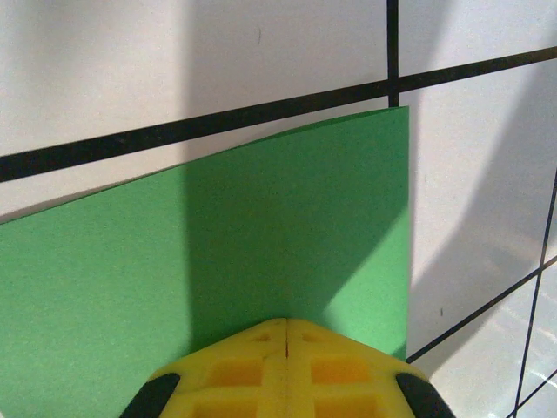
Looking at the spot at 151,291 and the spot at 465,136, the camera sits closer to the spot at 151,291.
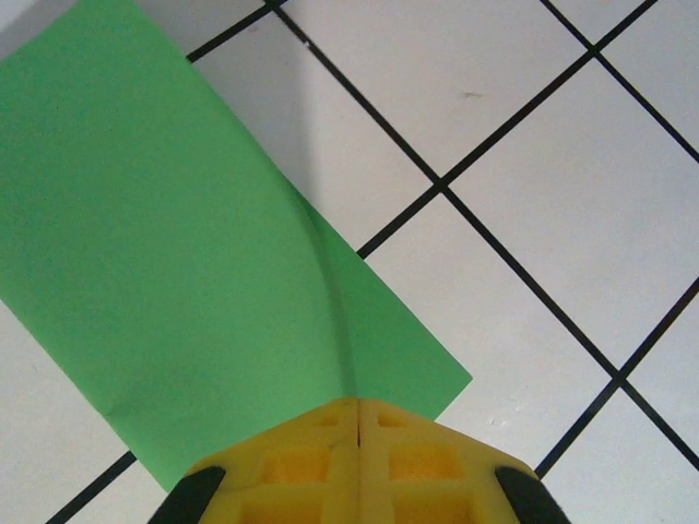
Looking at the spot at 320,467 and the spot at 109,425, the camera sits closer to the spot at 320,467.
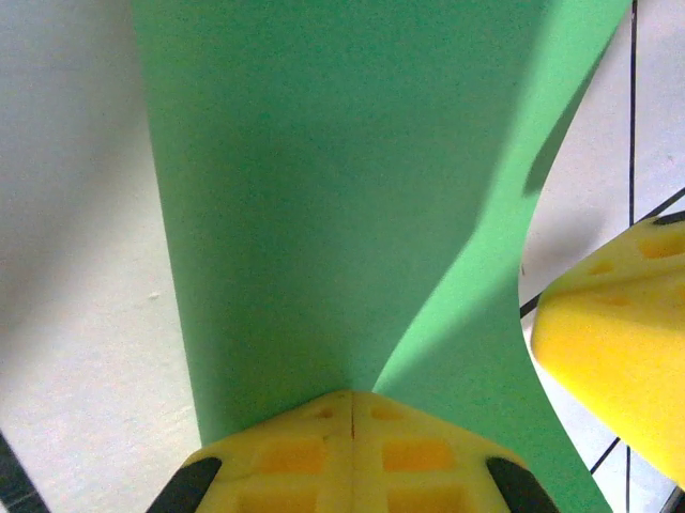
Looking at the spot at 64,206 and the spot at 665,199, the camera sits closer to the spot at 64,206.
